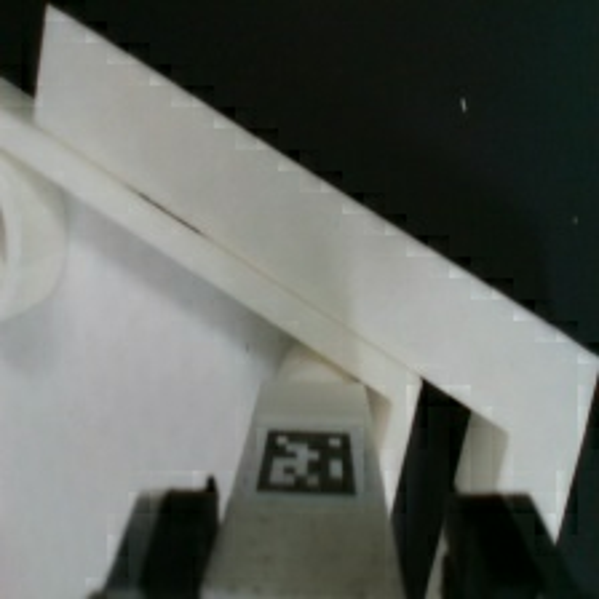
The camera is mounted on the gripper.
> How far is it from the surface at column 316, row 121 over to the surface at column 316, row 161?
0.8 cm
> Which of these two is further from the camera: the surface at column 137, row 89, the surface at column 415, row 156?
The surface at column 415, row 156
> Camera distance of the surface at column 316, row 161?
14.8 cm
